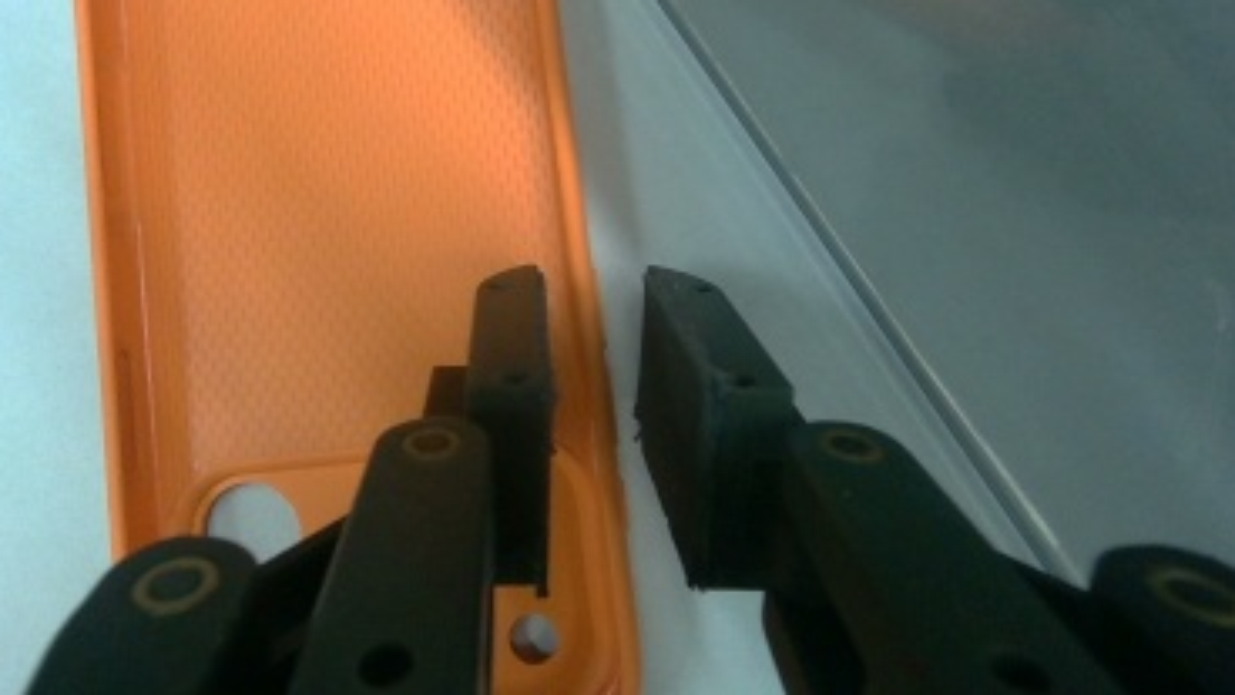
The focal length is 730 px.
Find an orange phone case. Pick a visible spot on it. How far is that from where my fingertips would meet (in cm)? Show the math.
Where the fingertips would meet: at (582, 336), depth ≈ 11.2 cm
Orange phone case: at (327, 112), depth ≈ 11.9 cm
Forward = object depth − fingertip depth = 11.9 − 11.2 = 0.7 cm
Right of the fingertips ≈ -4.1 cm
Down from the fingertips ≈ -3.6 cm
Distance = √(forward² + right² + down²) = √(0.7² + (-4.1)² + (-3.6)²) = 5.5 cm
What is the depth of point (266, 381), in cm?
11.8
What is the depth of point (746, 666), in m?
0.113
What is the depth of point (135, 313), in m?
0.119
